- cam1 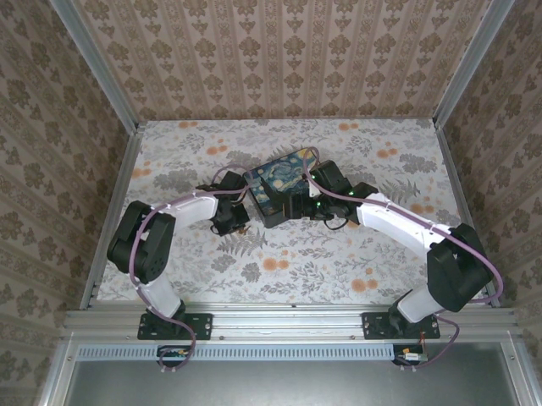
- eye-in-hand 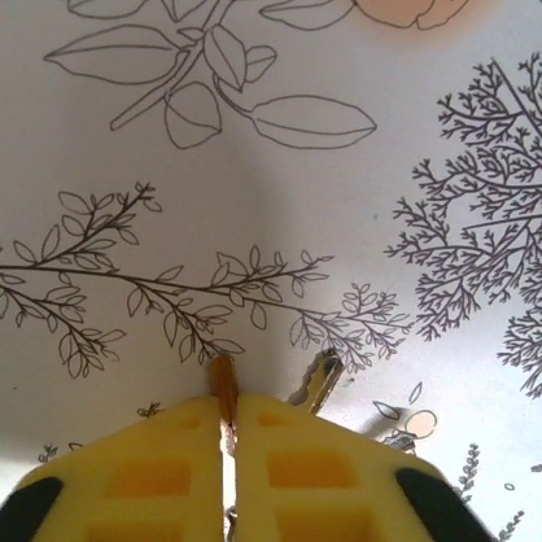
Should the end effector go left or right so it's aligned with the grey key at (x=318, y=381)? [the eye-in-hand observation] right
